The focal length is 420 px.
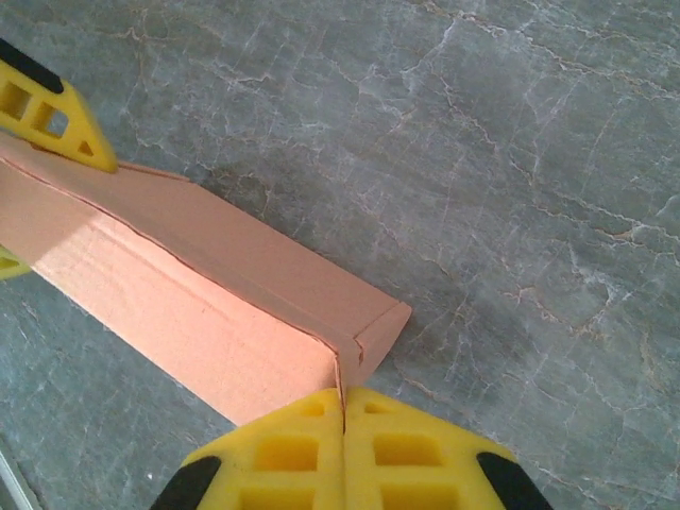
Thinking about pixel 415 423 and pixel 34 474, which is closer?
pixel 415 423

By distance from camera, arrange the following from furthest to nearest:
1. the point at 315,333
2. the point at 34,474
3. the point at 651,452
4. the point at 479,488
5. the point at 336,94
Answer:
the point at 34,474 → the point at 336,94 → the point at 651,452 → the point at 315,333 → the point at 479,488

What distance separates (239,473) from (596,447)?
193mm

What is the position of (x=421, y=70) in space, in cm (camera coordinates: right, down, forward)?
(4.1, -9.7, 22.2)

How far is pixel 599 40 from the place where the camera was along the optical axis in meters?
0.202

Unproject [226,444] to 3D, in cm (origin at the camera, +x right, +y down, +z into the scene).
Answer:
(-1.9, 3.2, 6.8)

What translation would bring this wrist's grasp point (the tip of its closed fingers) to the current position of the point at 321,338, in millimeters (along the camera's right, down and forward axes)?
(-6, -13, 14)

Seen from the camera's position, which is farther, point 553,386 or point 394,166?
point 394,166

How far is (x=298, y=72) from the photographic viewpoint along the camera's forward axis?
0.240m

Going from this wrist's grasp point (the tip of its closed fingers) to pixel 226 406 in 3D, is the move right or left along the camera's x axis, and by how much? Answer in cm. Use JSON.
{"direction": "left", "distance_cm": 3.4}

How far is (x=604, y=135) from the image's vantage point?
0.199 m

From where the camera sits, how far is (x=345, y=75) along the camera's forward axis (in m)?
0.232

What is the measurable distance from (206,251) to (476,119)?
152 millimetres

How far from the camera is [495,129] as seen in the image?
0.692 feet

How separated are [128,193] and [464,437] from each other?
5.88 inches

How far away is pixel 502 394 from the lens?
0.200m

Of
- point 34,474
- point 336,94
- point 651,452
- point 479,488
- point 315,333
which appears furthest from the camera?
point 34,474

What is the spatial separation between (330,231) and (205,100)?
0.378 feet

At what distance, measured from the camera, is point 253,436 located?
7.0 cm

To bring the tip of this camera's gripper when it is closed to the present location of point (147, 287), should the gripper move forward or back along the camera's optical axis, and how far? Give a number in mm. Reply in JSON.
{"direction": "forward", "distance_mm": 36}

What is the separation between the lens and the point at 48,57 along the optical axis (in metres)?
0.285

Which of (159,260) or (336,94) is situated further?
(336,94)

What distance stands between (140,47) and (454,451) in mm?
301

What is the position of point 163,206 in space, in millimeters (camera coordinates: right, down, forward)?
(-74, -18, 169)

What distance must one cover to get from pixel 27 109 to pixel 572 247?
0.768 feet

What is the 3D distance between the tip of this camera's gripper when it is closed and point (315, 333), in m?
0.023

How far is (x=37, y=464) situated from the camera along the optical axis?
26.0 cm
